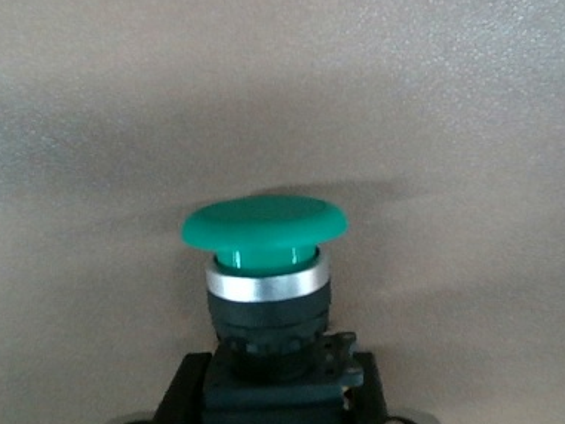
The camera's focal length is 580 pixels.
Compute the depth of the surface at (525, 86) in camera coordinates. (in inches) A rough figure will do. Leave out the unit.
6
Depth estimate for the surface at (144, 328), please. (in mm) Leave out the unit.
169
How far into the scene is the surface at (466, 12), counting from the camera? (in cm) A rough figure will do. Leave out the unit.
14
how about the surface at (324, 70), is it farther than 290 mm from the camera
No.
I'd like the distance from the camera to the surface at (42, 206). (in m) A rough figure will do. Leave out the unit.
0.16
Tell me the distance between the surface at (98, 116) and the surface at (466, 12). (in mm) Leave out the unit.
102
